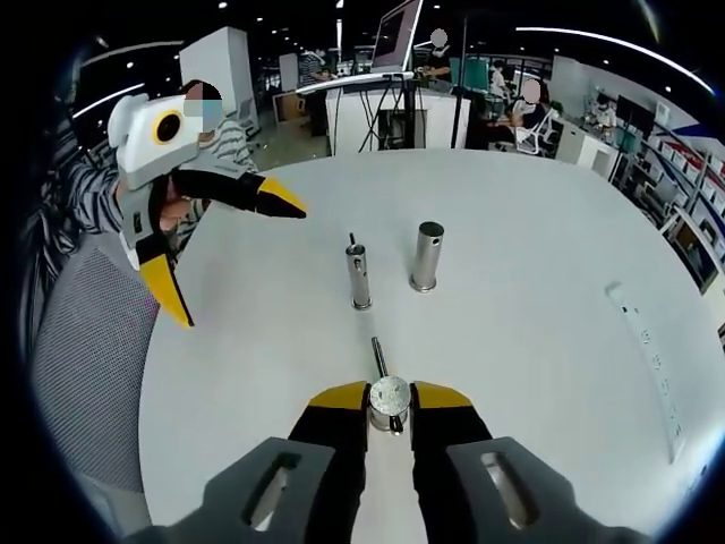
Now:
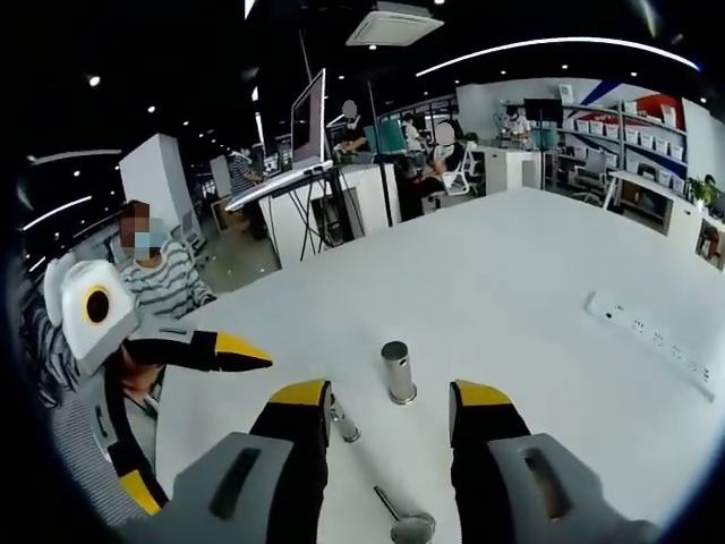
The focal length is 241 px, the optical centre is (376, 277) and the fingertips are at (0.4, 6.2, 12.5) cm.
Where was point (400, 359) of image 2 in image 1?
[434, 238]
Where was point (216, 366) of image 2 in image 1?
[253, 207]
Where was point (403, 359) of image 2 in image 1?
[437, 239]
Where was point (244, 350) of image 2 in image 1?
[284, 195]
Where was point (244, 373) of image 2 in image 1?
[276, 219]
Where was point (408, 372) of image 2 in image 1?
[435, 256]
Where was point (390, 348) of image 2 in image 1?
[427, 226]
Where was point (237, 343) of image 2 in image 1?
[280, 188]
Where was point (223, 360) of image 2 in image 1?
[262, 201]
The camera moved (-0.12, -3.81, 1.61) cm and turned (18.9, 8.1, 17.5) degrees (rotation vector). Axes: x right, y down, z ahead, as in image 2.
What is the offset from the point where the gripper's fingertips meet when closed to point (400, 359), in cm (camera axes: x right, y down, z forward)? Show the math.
In image 1: (434, 238)
Lens distortion: too large to triangulate
Depth: about 16.2 cm
Right of the camera: about 1.7 cm
Down from the camera: about 5.8 cm
From the fingertips = (right, down, depth) - fingertips = (1.7, 5.8, 16.2) - (0.4, 6.2, 12.5) = (1.3, -0.4, 3.7) cm
Is that point where the fingertips would close? no
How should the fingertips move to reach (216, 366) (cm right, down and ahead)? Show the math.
In image 1: (253, 207)
Lens distortion: too large to triangulate
Depth: about 14.5 cm
Right of the camera: about -12.2 cm
Down from the camera: about 6.8 cm
From the fingertips = (right, down, depth) - fingertips = (-12.2, 6.8, 14.5) - (0.4, 6.2, 12.5) = (-12.6, 0.6, 2.0) cm
Is that point where the fingertips would close? no
